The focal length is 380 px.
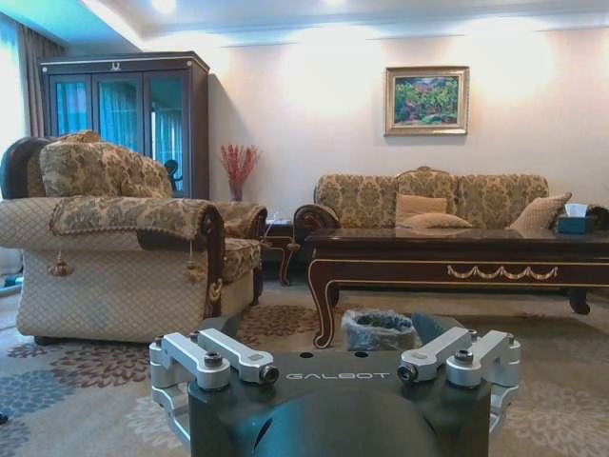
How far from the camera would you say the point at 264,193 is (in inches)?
154.16

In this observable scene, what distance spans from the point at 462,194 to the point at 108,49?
3954 millimetres

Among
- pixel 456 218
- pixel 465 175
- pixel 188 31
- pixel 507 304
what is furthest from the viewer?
pixel 188 31

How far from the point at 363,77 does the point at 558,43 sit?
6.071 ft

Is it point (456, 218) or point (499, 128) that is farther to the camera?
point (499, 128)

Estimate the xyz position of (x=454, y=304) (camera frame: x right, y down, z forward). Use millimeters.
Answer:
(1007, 480, 2555)

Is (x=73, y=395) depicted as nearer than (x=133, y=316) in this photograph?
Yes

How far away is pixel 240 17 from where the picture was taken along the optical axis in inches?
147.95

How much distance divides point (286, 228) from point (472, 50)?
2.546 m

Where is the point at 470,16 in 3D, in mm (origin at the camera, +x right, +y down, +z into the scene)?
(1586, -2098, 3607)

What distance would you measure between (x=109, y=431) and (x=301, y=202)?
2.977 metres

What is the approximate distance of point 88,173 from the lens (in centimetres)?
173.1

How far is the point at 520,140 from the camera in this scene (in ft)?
11.871

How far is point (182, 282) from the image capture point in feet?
5.318

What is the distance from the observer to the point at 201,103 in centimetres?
374.2

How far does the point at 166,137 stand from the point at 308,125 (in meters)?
1.412

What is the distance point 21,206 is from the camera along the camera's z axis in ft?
5.111

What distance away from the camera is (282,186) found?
3893 mm

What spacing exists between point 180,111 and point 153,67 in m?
0.479

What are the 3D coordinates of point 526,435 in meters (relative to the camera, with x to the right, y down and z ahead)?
(0.624, 0.572, 1.057)

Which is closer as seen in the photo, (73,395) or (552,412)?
(552,412)

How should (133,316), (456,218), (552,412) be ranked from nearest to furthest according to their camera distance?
1. (552,412)
2. (133,316)
3. (456,218)

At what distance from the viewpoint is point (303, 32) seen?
3801 mm
